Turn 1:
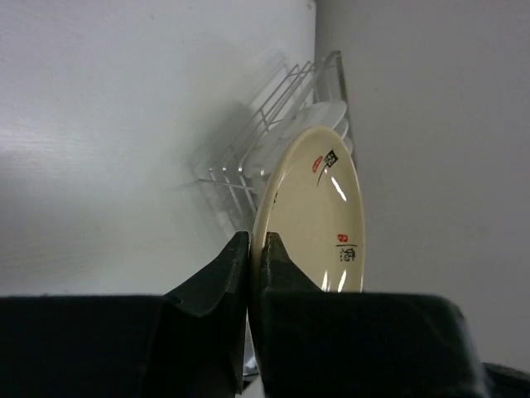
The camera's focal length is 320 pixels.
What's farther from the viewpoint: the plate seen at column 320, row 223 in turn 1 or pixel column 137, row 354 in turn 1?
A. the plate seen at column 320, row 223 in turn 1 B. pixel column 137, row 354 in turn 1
A
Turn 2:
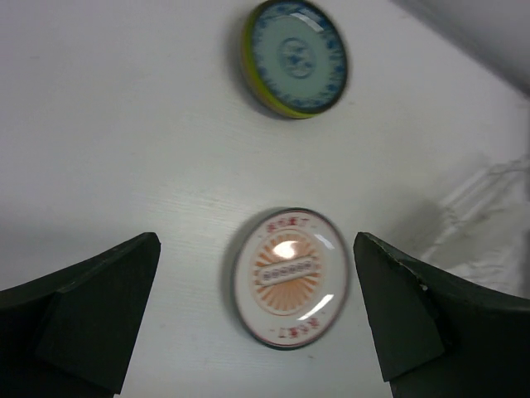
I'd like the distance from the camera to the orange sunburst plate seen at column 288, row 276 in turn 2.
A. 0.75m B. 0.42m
B
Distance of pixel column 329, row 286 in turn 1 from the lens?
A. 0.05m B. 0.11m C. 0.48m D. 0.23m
D
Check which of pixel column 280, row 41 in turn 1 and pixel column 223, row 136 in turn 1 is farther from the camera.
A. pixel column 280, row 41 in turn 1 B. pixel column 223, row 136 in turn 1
A
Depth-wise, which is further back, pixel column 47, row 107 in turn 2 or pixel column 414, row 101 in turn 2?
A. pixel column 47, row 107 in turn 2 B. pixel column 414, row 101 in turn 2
B
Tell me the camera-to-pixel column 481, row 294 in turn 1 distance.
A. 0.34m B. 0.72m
B
